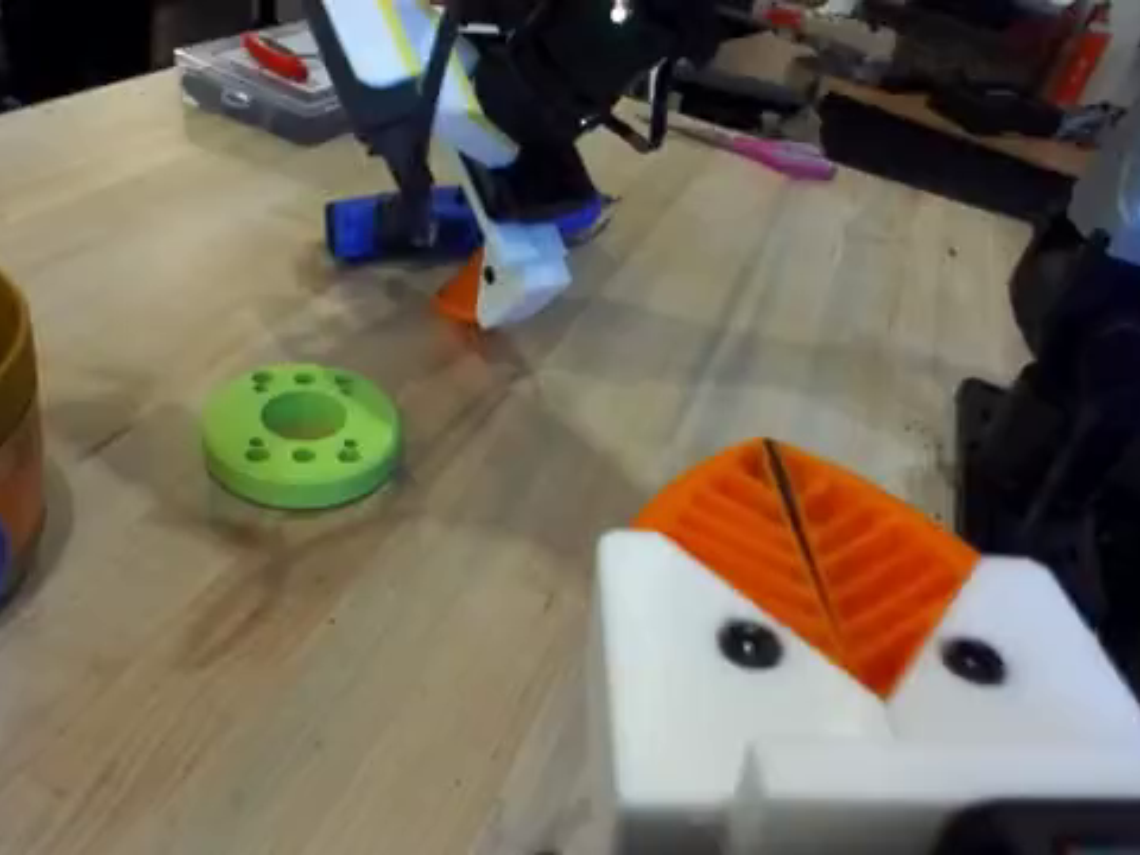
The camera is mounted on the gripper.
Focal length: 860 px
> Could you tell me the width of the lime-green disc (inches)? A rough figure will do. Just the number.
3
> Depth estimate for the lime-green disc, please. [inches] A rough figure will do. Just the number.
16
